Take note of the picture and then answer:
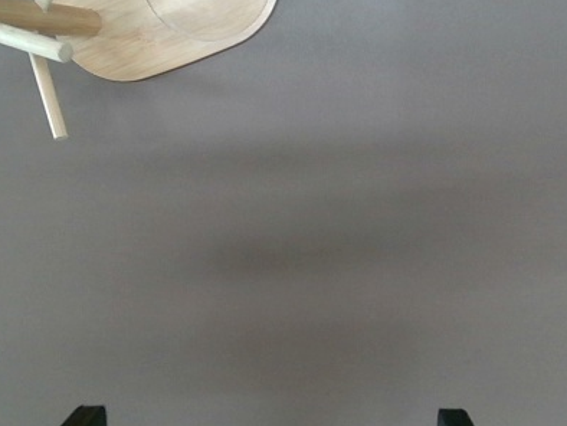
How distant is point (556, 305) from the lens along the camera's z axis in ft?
1.948

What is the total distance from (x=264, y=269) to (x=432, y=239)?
0.589 feet

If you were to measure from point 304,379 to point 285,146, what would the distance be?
0.876ft

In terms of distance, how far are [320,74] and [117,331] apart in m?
0.353

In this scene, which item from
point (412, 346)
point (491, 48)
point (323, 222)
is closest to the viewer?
point (491, 48)

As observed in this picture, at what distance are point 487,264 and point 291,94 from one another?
0.272 m

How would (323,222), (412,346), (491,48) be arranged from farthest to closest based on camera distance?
1. (412,346)
2. (323,222)
3. (491,48)

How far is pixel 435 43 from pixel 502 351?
345 millimetres

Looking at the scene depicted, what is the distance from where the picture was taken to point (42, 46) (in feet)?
0.883

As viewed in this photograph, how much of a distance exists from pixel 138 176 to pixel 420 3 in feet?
1.049

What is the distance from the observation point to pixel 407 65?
524 mm

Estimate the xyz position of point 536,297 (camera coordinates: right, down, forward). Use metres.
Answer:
(0.274, 0.091, 0.592)

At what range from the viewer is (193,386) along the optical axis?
2.099 feet

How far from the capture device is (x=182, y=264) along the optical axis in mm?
595

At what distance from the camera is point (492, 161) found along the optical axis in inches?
21.61

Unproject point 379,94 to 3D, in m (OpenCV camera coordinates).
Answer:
(0.093, -0.115, 0.534)

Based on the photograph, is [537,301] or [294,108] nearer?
[294,108]

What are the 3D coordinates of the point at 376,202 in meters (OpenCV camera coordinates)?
(0.095, -0.011, 0.566)

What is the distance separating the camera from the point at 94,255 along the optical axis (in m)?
0.595

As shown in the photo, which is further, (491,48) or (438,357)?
(438,357)

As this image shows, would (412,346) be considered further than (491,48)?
Yes

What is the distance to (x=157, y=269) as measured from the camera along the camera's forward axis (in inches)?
23.54

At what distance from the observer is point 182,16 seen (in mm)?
512
